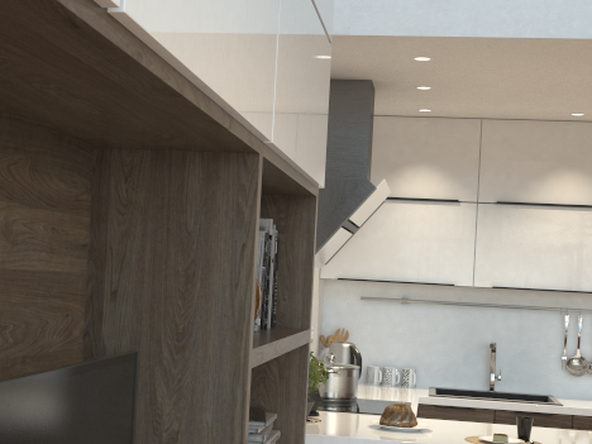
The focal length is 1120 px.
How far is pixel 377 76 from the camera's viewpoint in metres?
5.24

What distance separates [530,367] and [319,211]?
2.09 meters

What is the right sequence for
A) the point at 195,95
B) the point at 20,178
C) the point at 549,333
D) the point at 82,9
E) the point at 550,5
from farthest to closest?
the point at 549,333
the point at 550,5
the point at 20,178
the point at 195,95
the point at 82,9

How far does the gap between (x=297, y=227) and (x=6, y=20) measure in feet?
6.68

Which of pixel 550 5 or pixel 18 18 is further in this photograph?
pixel 550 5

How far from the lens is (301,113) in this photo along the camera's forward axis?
8.12 ft

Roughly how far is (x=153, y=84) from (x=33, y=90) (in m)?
0.19

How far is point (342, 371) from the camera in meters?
5.43

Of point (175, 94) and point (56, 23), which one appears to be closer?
point (56, 23)

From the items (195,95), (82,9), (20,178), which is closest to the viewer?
(82,9)

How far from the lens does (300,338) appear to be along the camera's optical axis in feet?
9.22

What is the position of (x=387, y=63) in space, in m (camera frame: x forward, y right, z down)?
(4.93, 0.40, -0.69)

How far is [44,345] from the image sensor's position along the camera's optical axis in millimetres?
1856

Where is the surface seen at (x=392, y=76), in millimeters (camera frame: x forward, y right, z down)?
(5224, 443, -668)

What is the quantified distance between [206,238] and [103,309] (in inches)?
9.3

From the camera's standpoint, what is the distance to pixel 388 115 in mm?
6447

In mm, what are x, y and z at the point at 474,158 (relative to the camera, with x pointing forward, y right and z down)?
(6369, 999, -352)

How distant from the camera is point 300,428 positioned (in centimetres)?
300

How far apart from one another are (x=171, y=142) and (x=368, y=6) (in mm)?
2601

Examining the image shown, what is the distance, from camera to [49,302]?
1.87 m

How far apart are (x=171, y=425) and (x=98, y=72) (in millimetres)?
932

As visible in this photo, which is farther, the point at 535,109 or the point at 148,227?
the point at 535,109

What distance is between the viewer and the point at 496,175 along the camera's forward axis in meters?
6.35
